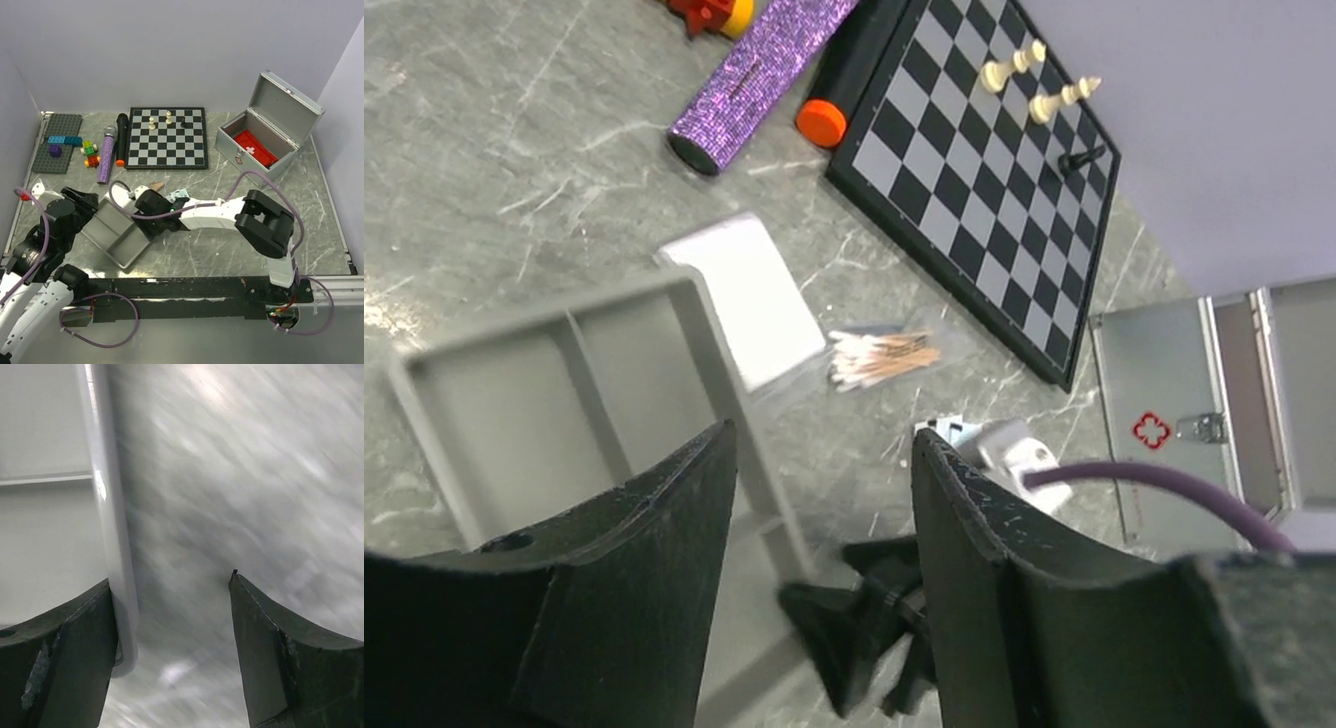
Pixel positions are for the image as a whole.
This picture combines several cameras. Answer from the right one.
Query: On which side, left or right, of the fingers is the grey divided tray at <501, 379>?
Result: Going by the photo, left.
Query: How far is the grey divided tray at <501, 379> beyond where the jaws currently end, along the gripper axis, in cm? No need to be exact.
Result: Estimated 9 cm.
